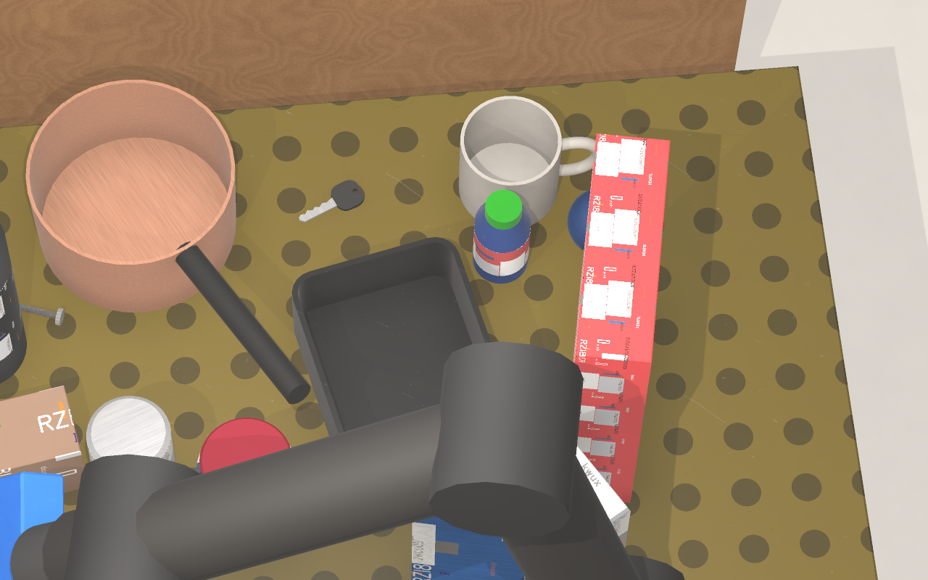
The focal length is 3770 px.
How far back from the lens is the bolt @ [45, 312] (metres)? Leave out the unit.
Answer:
3.10
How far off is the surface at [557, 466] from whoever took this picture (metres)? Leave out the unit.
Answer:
2.50
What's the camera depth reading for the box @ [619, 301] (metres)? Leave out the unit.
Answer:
2.82
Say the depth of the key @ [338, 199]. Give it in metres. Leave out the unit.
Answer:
3.16
